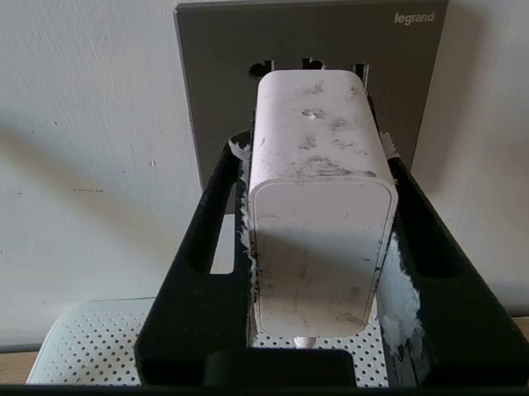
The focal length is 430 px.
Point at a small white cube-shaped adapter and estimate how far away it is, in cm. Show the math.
Location: (324, 197)
Edge pixels: (248, 203), (396, 203)
Size in the image = 396 - 248 = 148 px
Real size: about 3.0 cm
Depth = focal length * real size / size in the image = 430 * 3.0 / 148 = 8.7 cm
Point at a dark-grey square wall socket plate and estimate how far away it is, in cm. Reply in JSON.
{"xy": [371, 36], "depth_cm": 13.9}
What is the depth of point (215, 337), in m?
0.07
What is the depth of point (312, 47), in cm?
14.0
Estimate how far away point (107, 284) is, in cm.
22.2
